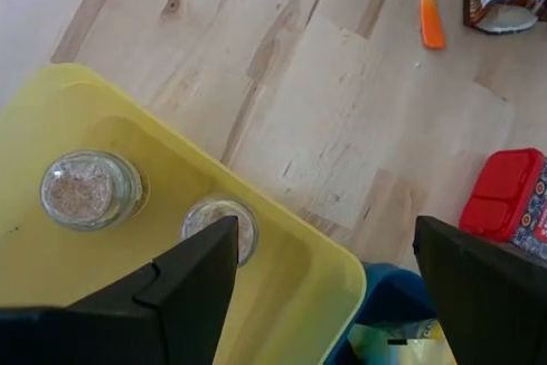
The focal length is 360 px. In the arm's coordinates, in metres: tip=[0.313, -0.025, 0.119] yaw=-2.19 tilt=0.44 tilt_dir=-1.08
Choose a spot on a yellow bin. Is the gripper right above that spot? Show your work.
Yellow bin: at (68, 287)
Where the gripper would land: (271, 203)
Gap right in the picture ≈ -0.122 m
Gap up in the picture ≈ -0.048 m
Picture right, in the arm's axes = (cos(yaw), sin(yaw)) = (cos(-2.19), sin(-2.19)) = (-0.580, -0.814)
Picture up, in the arm's axes = (-sin(yaw), cos(yaw)) = (0.814, -0.580)
Move = gap right × picture right + gap up × picture up = -0.122 × (-0.580, -0.814) + (-0.048) × (0.814, -0.580) = (0.032, 0.127) m
New position = tip + move = (0.313, -0.025) + (0.032, 0.127) = (0.345, 0.102) m
Length of the move = √(0.032² + 0.127²) = 0.131 m
Lined up (within 0.02 m)? 0.131 ≥ 0.02, so no
